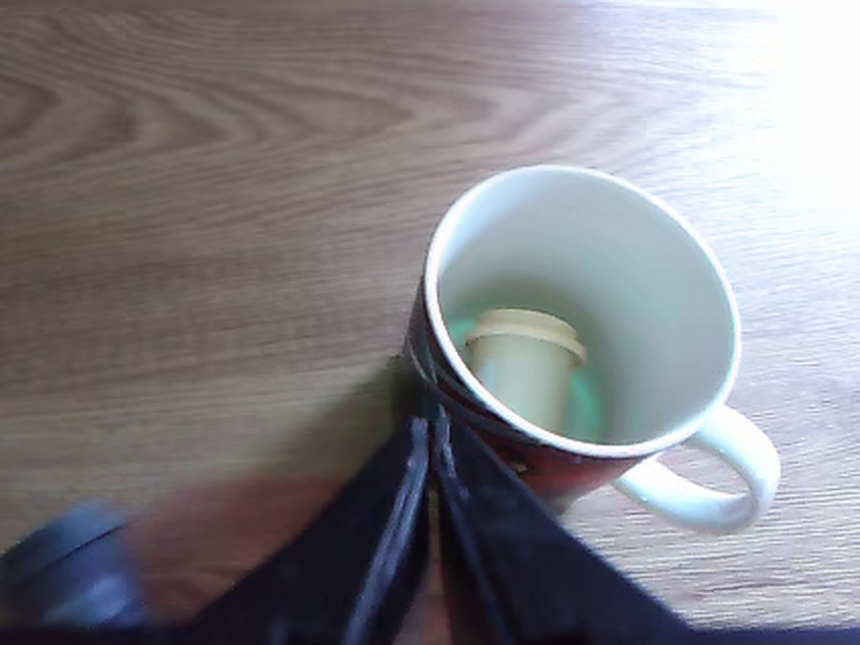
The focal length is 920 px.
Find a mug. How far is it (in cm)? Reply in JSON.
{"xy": [560, 241], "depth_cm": 27.5}
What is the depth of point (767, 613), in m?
0.280
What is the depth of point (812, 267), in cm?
35.5
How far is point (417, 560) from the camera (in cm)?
11.7
